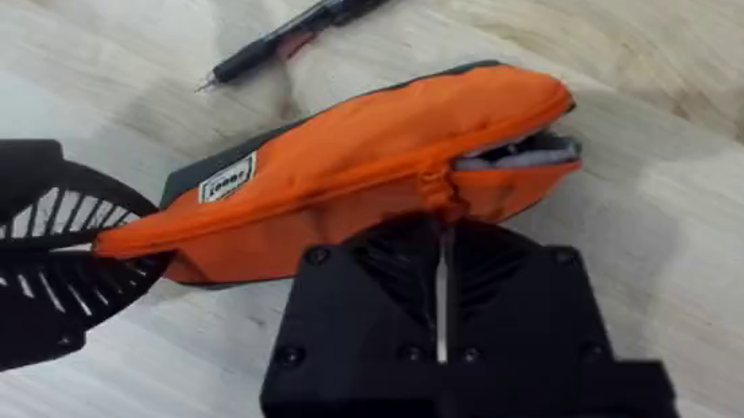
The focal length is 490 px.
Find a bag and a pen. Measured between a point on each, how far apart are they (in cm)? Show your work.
Bag: at (364, 166), depth ≈ 20.0 cm
Pen: at (310, 19), depth ≈ 27.2 cm
Gap across the image ≈ 9.2 cm
Depth gap = 27.2 − 20.0 = 7.2 cm
Total distance = √(gap across the image² + depth gap²) = √(9.2² + 7.2²) = 11.7 cm
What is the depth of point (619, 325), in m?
0.28
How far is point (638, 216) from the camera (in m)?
0.27
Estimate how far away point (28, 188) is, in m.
0.19
